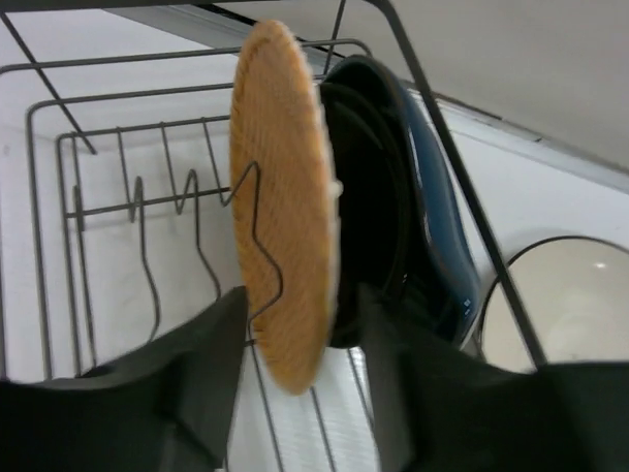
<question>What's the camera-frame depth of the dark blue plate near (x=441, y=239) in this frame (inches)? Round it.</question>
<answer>6 in</answer>
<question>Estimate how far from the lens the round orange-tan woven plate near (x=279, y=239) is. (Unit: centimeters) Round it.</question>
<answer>20 cm</answer>
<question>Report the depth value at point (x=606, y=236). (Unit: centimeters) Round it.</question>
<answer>37 cm</answer>
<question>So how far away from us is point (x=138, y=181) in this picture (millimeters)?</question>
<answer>302 mm</answer>
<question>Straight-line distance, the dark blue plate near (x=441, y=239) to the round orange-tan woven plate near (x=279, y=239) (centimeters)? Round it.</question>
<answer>8 cm</answer>
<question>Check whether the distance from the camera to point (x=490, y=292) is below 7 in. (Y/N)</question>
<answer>N</answer>
